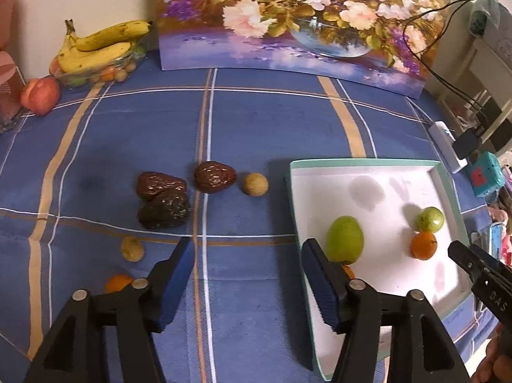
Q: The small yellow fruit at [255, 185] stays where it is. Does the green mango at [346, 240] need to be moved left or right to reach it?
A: Left.
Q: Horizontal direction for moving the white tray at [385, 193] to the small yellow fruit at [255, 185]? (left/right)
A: Left.
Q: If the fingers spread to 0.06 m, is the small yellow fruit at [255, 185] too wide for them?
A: No.
